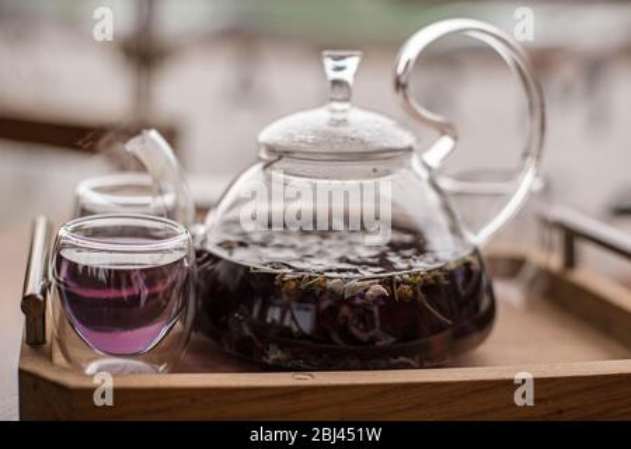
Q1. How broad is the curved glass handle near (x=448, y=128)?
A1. 5.6 centimetres.

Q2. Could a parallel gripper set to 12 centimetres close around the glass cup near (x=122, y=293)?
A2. Yep.

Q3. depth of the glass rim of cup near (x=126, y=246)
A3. 65.0 centimetres.

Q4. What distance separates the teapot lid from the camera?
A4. 74.2 centimetres.

